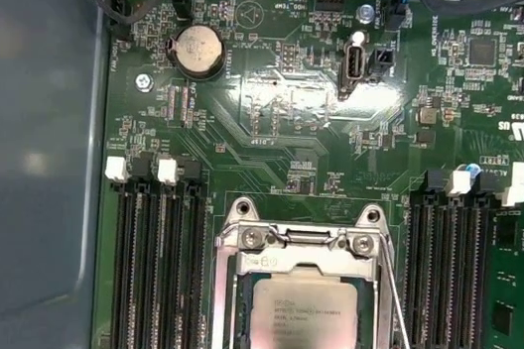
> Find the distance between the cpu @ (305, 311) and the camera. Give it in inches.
6.4 inches
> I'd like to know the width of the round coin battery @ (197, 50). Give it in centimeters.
2.3 centimeters
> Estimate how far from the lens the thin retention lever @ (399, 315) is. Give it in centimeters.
16.8 centimeters
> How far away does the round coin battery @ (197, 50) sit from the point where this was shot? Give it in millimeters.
166 millimeters
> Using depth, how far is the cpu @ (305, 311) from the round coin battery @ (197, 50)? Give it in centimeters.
11.9 centimeters
